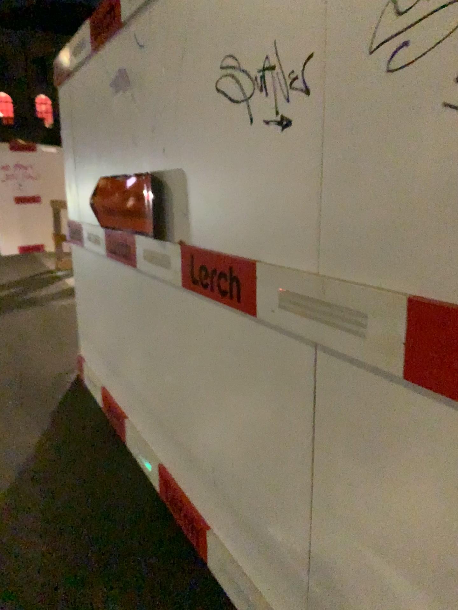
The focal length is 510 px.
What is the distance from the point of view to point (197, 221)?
163cm

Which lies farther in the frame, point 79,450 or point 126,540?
point 79,450

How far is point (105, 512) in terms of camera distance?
2.12 metres

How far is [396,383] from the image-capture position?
0.93 metres

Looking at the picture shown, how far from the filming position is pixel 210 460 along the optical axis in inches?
68.3

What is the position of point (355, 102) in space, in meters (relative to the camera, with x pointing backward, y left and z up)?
(-0.94, -0.23, 0.36)

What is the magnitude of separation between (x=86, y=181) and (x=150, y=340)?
1166 mm

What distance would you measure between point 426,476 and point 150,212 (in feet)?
4.54

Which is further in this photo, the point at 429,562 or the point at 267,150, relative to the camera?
the point at 267,150

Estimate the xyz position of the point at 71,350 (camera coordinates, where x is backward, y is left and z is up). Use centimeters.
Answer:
(-413, 126, -42)

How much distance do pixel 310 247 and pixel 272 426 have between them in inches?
19.9

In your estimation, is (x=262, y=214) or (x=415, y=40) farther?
(x=262, y=214)

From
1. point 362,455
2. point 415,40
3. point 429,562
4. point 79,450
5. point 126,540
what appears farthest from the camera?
point 79,450

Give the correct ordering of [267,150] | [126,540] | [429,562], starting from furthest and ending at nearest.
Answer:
[126,540], [267,150], [429,562]

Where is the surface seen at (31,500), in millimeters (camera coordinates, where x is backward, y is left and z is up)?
(-2213, 852, -875)

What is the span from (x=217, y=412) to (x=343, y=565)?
628 mm

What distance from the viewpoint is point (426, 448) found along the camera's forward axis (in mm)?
885

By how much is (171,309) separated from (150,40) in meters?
0.95

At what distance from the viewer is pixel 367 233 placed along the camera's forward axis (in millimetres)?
954

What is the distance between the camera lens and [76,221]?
2994 mm

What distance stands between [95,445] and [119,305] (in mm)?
758

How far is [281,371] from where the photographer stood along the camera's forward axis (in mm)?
1271

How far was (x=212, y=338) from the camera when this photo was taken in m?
1.61
